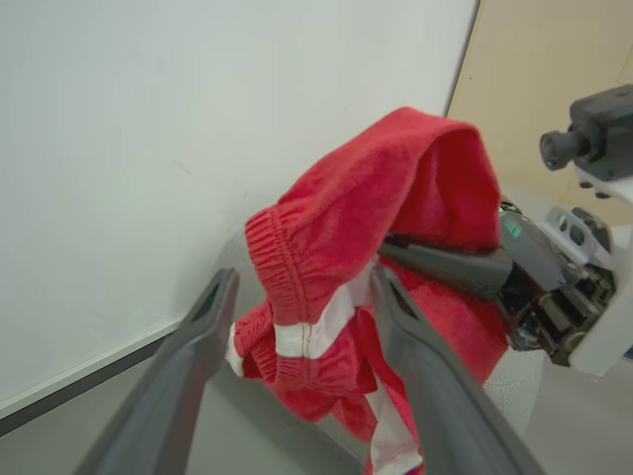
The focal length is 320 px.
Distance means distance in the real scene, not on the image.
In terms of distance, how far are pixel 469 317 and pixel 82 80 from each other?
56.4 centimetres

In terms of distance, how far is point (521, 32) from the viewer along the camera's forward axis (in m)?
1.235

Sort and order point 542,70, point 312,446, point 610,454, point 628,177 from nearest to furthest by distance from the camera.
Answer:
1. point 628,177
2. point 312,446
3. point 610,454
4. point 542,70

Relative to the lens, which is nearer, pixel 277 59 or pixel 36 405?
pixel 36 405

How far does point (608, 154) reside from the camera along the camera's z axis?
0.442ft

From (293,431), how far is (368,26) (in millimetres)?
1037

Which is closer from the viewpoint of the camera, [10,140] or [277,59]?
[10,140]

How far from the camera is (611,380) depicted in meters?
0.904

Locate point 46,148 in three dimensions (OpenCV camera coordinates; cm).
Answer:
(-38.4, -12.8, 43.2)

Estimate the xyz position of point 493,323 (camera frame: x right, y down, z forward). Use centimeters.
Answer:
(8.8, 4.3, 16.3)

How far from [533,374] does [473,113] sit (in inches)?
49.55

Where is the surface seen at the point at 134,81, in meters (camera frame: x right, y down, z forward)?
(-0.288, -0.248, 0.497)

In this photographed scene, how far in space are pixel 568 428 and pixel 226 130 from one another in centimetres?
103.0

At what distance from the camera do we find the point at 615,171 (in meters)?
0.137

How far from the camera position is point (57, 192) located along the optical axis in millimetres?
460

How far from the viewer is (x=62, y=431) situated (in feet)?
1.800

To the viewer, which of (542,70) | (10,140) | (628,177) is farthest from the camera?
(542,70)

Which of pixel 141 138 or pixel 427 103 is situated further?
pixel 427 103

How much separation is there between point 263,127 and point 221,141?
121 mm

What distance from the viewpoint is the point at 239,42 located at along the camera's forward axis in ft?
2.037

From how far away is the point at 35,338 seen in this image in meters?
0.498

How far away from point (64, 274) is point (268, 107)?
0.524m

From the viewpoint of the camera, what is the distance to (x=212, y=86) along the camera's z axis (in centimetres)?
60.9
